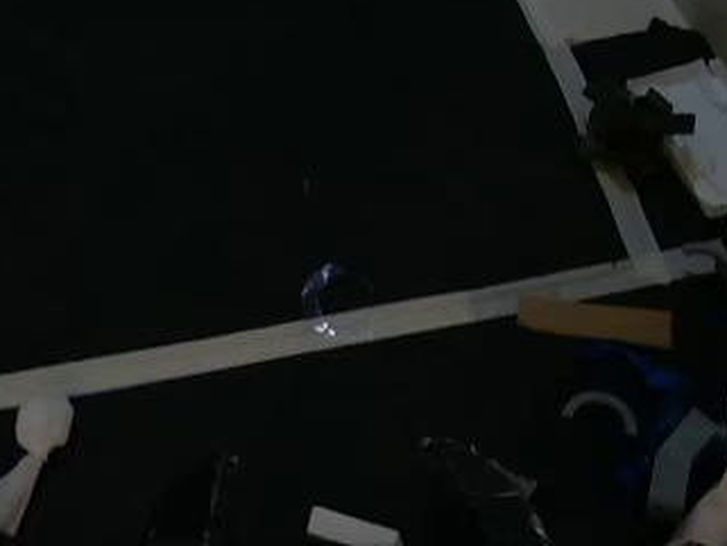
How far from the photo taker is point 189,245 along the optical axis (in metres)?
0.91

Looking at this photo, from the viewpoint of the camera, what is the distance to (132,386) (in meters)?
0.83

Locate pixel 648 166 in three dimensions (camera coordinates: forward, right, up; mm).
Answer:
(955, 275, 102)

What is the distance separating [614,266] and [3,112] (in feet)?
2.16

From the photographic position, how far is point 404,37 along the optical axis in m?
1.06

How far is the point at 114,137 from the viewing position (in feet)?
3.20

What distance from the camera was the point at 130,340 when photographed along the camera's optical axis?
2.789ft

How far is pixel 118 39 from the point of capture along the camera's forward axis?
1.05 meters

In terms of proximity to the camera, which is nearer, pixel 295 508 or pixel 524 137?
pixel 295 508

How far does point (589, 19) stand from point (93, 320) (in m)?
0.64

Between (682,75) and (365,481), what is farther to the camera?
(682,75)

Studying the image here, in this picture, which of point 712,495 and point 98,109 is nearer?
point 712,495

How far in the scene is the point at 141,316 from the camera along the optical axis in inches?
34.05

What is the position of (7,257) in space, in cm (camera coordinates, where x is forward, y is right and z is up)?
(89.3, -35.7, 1.7)

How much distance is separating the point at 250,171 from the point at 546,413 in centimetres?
38.1

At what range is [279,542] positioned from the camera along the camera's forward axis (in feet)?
2.50

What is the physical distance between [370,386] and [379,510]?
4.53 inches
